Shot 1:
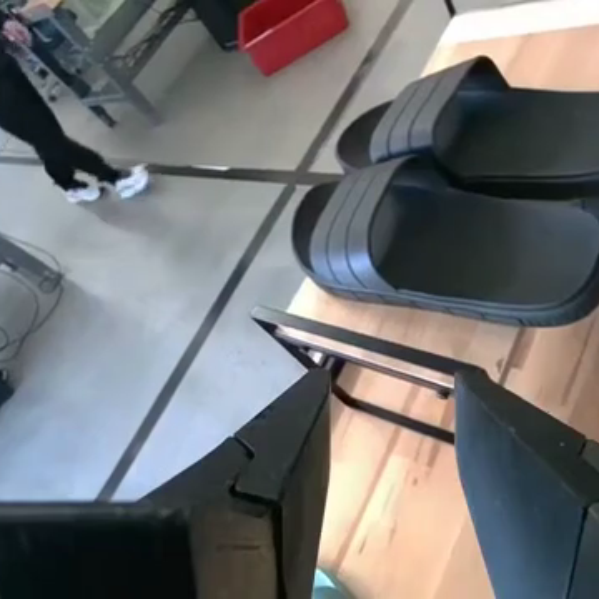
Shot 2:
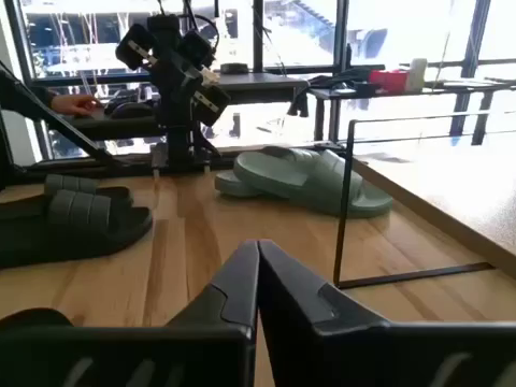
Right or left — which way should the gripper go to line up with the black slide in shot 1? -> Right.
